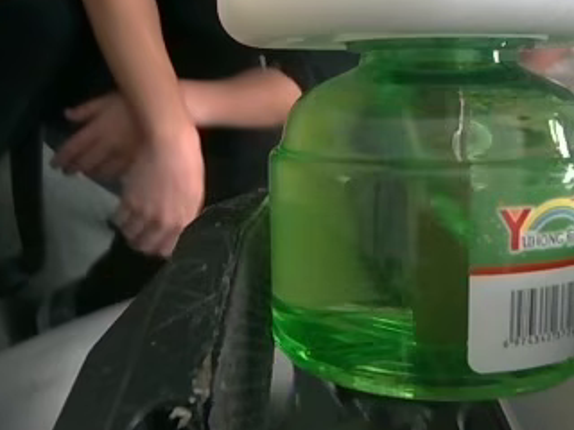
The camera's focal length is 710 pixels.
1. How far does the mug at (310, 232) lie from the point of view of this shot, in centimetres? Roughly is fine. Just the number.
Not in view.
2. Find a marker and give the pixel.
No marker in view.
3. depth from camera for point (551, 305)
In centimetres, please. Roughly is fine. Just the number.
8
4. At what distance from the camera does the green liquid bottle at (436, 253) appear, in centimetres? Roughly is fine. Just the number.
7
